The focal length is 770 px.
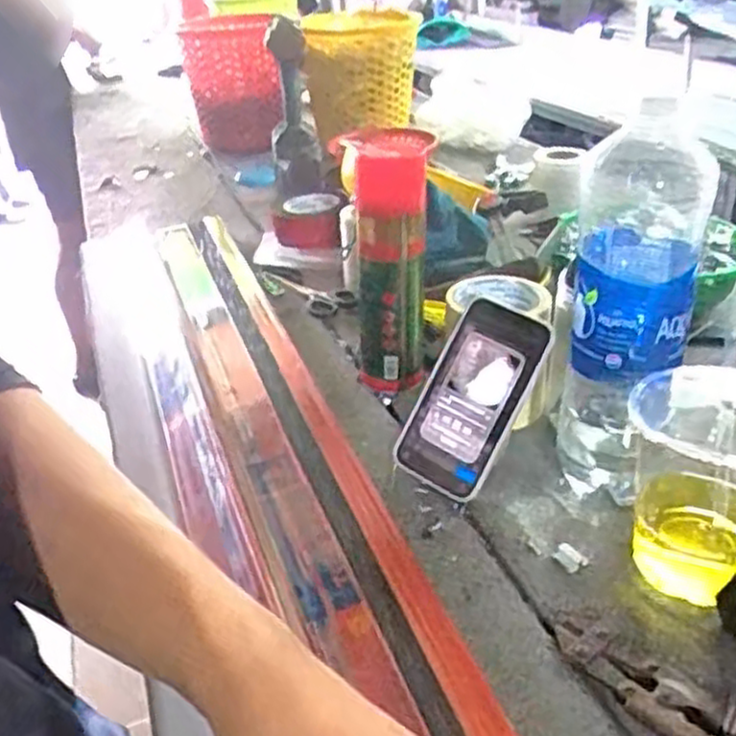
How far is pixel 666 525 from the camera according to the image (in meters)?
0.565

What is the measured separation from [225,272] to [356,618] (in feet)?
1.914

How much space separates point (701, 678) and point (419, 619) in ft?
0.566

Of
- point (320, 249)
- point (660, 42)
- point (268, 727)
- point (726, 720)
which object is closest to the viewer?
point (268, 727)

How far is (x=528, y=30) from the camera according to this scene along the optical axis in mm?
2240

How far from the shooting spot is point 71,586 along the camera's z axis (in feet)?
1.104

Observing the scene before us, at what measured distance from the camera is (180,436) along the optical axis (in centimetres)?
68.0

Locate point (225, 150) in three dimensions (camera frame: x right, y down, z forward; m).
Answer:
(-0.260, -0.399, 1.399)

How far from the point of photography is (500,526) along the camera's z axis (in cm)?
60.5

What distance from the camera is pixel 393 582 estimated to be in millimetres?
533

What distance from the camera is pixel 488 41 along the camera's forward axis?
2517 millimetres

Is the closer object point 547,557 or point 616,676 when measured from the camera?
point 616,676

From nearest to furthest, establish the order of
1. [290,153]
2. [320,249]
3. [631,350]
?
[631,350], [320,249], [290,153]

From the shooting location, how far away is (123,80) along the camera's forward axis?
2052 mm

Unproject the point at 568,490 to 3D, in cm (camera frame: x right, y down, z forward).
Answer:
(16.4, 10.0, 63.5)

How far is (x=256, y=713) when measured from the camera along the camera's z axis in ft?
0.946

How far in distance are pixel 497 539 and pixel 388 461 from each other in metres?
0.120

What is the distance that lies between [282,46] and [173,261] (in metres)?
0.327

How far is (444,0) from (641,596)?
2.120m

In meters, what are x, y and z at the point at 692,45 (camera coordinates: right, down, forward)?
(0.852, -0.847, 2.014)

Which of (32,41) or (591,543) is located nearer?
(591,543)

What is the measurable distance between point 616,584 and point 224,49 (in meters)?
1.125

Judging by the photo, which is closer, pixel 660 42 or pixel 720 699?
pixel 720 699
